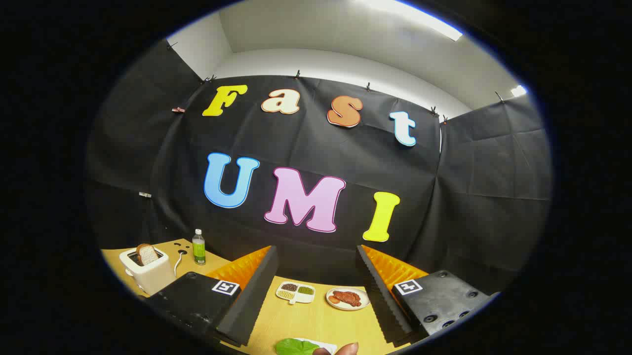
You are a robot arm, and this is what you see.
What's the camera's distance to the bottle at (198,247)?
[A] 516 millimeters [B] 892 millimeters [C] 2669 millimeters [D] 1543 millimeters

A

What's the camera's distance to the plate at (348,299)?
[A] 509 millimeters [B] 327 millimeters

A

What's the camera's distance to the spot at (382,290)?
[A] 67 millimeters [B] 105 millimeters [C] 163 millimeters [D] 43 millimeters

A

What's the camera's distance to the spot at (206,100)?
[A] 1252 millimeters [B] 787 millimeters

B

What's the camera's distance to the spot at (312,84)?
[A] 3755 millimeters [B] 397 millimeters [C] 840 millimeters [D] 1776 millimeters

C

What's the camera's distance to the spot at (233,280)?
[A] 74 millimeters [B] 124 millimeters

A

